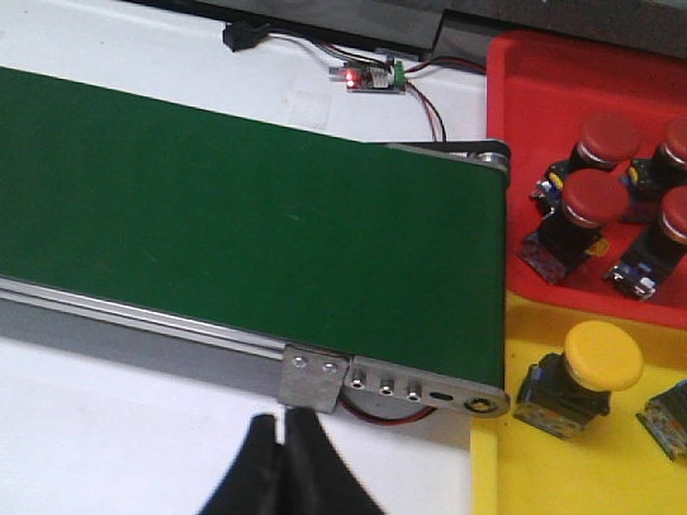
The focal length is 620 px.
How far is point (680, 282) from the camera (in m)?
0.428
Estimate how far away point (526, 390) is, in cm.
36.1
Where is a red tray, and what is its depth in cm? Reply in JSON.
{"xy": [548, 81], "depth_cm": 52.3}
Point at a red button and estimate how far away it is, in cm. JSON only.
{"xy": [609, 136], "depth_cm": 39.3}
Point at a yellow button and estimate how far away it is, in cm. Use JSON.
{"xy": [603, 358], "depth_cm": 30.9}
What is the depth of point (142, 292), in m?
0.319
